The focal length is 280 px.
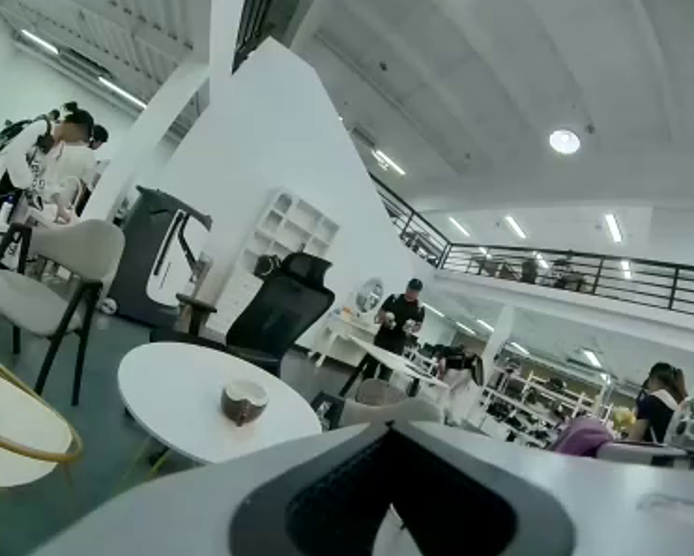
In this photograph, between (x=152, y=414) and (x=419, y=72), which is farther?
(x=419, y=72)

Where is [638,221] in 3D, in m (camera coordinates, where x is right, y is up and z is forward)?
(5.463, 1.133, 3.656)

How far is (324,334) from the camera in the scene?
14.384 ft

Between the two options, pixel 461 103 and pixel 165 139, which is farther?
pixel 461 103

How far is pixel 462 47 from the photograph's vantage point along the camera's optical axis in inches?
156.90

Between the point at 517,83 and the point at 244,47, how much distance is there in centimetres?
458.7

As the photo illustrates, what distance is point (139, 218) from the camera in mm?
2111

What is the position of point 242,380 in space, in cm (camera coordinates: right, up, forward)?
(-25.2, -24.1, 63.7)

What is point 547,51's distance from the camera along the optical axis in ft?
10.158

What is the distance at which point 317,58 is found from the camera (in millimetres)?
5548

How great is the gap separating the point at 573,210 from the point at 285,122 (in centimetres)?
561.4

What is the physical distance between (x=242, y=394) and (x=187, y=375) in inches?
6.45

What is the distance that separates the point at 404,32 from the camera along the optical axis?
4.338 metres

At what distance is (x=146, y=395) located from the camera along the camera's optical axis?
1.579 ft

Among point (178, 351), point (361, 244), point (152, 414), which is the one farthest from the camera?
point (361, 244)

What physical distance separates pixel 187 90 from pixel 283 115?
1.512m

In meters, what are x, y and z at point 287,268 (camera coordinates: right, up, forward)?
(-0.363, 0.058, 1.713)

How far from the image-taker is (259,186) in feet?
12.328

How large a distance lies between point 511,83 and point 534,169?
6.078 ft

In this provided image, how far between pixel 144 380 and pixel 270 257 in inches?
125.68

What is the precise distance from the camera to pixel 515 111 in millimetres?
4403

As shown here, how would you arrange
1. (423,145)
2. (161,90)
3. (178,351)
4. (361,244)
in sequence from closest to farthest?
(178,351) → (161,90) → (361,244) → (423,145)

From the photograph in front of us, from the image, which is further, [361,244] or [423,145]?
[423,145]
